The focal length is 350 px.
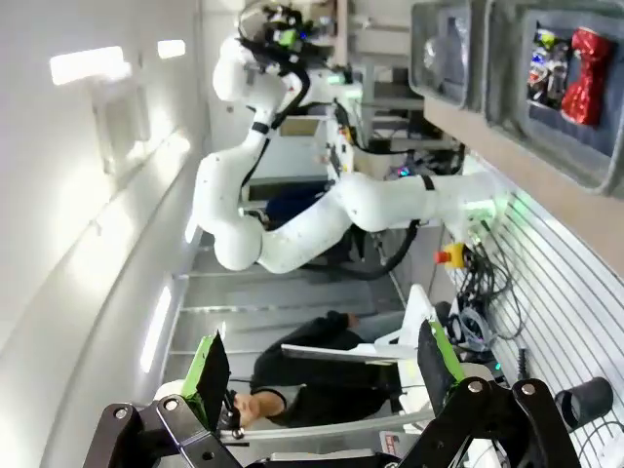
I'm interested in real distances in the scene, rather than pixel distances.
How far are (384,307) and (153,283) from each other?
7.309 feet

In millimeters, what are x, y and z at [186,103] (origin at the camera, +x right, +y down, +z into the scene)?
(-1455, -1648, 3852)

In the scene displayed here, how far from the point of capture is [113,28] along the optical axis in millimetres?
2137

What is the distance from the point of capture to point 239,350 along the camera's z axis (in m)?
2.976

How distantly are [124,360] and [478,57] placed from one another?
2597 mm

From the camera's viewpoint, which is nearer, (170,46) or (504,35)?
(504,35)

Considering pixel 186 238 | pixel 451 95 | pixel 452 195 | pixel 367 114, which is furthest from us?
pixel 186 238

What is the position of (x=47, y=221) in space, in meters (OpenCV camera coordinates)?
(-1.410, -0.113, 1.556)

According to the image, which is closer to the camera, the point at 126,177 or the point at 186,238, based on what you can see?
the point at 126,177

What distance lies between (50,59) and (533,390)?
2.364 metres

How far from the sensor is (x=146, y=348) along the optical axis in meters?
2.515

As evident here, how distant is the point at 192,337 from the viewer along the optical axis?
9.923 ft

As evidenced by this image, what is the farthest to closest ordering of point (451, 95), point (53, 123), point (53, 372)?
point (53, 123)
point (53, 372)
point (451, 95)

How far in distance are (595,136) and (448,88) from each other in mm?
457

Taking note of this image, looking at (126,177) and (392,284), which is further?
(392,284)

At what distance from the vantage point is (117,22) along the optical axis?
2184 mm

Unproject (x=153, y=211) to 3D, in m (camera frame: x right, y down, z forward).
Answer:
(-1.361, -0.278, 2.915)

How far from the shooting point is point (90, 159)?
1.987 m

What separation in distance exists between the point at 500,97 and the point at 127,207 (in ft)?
8.547

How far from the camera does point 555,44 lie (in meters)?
0.343

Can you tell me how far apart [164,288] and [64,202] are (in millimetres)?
1480

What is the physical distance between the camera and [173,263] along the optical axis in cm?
330.2

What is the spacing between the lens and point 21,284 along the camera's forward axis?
131.9cm
